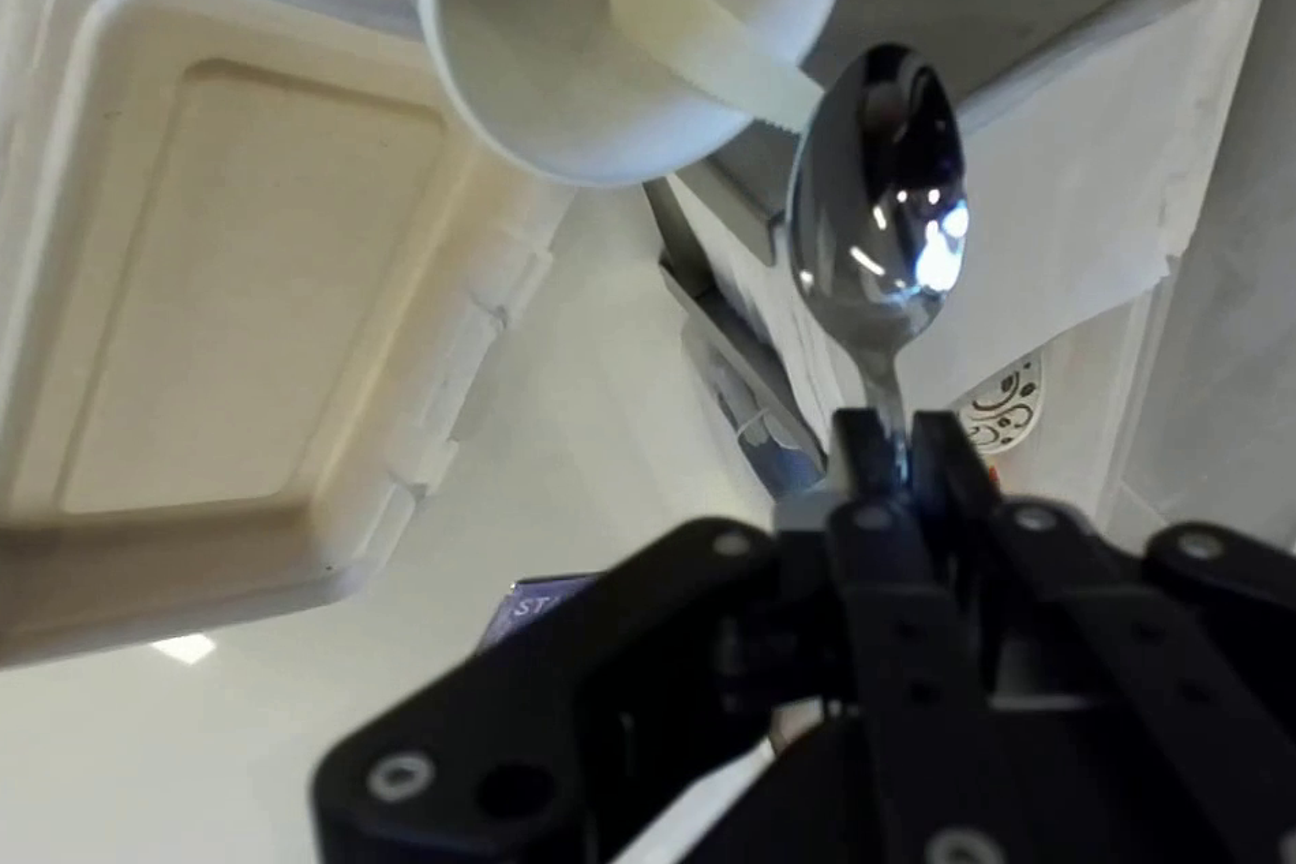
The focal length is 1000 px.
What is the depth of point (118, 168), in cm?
25.7
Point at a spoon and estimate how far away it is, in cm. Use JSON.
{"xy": [877, 213], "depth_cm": 17.8}
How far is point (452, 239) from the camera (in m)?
0.335
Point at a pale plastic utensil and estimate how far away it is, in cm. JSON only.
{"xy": [666, 12], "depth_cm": 21.4}
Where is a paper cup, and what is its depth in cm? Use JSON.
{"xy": [562, 94], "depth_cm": 21.5}
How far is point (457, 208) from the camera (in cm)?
33.1
